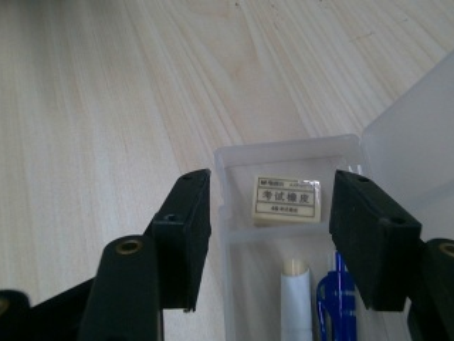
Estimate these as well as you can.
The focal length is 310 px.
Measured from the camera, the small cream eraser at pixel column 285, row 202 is 6 in away.
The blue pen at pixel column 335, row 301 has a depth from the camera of 5 in.
